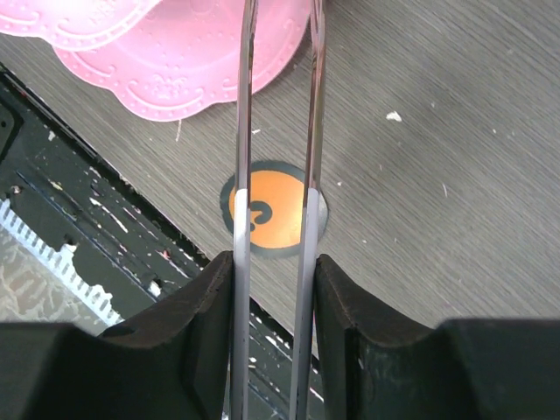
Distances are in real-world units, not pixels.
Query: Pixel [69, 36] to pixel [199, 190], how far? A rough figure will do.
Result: 16 centimeters
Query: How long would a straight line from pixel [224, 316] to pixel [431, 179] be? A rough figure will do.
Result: 21 centimeters
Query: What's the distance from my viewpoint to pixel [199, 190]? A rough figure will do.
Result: 33 centimeters
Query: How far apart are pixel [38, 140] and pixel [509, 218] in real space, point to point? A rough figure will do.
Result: 42 centimeters
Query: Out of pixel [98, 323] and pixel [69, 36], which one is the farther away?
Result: Pixel [98, 323]
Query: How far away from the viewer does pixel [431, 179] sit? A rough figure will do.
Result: 28 centimeters
